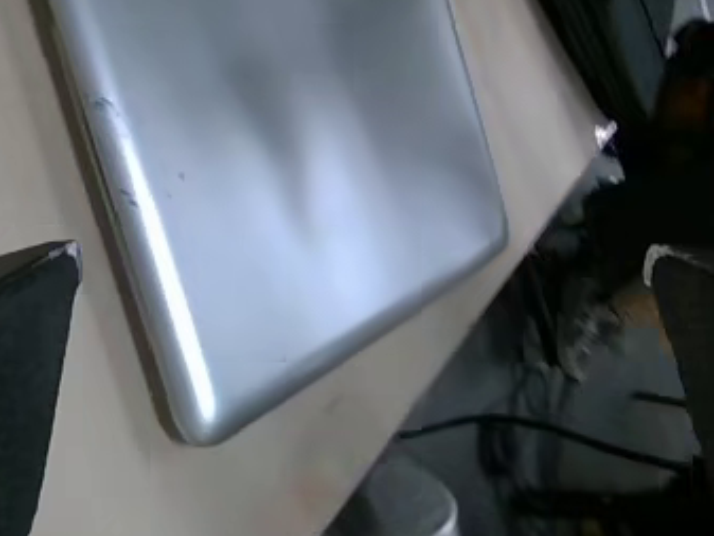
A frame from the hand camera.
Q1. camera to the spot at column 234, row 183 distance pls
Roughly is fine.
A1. 263 millimeters

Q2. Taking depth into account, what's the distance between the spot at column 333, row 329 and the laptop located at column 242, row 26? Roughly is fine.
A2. 108 millimeters

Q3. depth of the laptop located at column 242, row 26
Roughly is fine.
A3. 276 millimeters

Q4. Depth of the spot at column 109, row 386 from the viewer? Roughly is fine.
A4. 223 millimeters

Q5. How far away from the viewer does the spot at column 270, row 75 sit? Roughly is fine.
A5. 284 millimeters

